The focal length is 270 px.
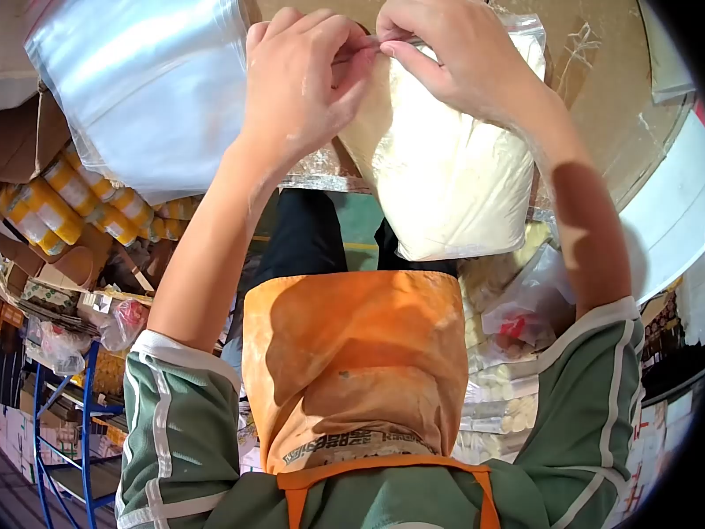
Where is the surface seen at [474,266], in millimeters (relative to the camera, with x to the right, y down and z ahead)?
(612, 16, 1255)

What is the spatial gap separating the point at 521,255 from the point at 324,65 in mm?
993

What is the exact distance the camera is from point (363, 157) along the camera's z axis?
24.4 centimetres

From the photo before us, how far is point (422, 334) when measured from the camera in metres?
0.410

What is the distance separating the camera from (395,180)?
0.815ft

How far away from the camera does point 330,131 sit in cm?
17.1

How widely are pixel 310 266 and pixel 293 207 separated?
120 mm

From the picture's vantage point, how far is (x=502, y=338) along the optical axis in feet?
3.172

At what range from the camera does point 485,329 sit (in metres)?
0.962

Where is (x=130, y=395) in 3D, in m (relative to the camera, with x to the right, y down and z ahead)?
(-0.216, 0.139, 0.180)

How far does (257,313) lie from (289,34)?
1.287 ft

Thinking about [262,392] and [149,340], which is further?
[262,392]

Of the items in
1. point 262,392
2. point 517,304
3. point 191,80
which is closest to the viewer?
point 191,80

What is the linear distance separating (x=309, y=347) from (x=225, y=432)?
0.626 feet

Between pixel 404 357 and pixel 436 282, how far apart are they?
143 millimetres

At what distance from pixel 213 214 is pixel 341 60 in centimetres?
16.3

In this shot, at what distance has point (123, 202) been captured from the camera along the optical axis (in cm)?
61.9

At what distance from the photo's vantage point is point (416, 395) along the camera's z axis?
1.212 ft

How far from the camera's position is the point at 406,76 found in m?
0.173

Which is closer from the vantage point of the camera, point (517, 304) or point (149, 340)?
point (149, 340)

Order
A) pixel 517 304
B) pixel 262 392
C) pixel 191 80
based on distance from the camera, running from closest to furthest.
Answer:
pixel 191 80 < pixel 262 392 < pixel 517 304

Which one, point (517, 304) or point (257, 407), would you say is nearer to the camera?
point (257, 407)

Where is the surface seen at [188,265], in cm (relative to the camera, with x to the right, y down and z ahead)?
(-13.5, 0.2, 19.5)
